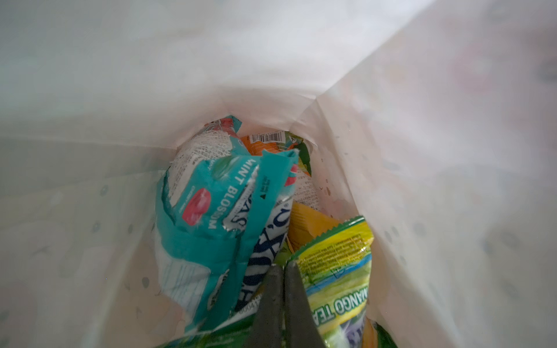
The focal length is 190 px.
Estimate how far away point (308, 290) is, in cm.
9.3
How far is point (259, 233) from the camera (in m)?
0.091
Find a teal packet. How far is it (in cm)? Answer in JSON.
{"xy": [223, 196], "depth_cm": 8.5}
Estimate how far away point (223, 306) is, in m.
0.094
